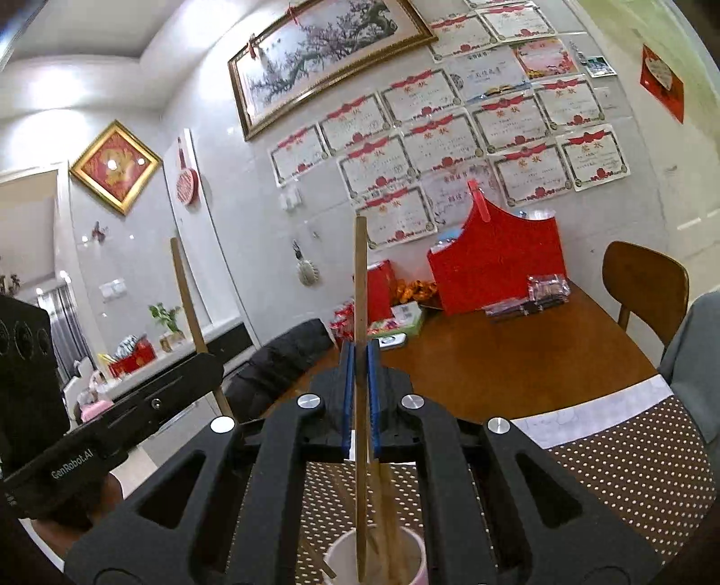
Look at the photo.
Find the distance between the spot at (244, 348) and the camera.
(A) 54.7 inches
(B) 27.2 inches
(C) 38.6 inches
(A)
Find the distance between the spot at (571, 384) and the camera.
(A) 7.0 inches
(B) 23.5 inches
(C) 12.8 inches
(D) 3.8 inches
(C)
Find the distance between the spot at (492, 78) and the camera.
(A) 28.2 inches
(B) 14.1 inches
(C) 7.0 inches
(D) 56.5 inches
(A)
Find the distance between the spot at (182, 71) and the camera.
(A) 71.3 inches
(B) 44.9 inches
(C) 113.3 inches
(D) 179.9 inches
(B)
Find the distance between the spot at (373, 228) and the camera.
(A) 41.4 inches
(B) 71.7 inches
(A)
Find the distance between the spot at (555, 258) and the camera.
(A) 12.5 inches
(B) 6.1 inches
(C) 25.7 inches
(C)
